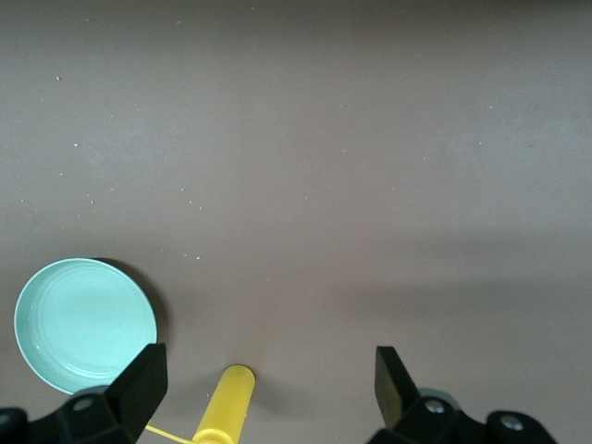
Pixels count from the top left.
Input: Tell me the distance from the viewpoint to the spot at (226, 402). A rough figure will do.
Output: 42 centimeters or so.
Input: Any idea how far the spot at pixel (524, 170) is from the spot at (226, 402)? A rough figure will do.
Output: Somewhere around 47 centimeters.
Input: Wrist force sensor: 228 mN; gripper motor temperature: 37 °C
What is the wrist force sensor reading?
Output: The wrist force sensor reads 228 mN.
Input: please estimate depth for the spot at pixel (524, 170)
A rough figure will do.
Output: Approximately 46 centimeters.
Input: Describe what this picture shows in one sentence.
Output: A robot gripper's two black fingers are over a plain grey-brown surface that holds a round turquoise dish and a yellow rounded object.
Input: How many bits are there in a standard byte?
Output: Eight bits
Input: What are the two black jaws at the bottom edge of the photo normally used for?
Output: They are used to grip and pick up objects.
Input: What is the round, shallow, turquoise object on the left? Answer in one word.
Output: Plate
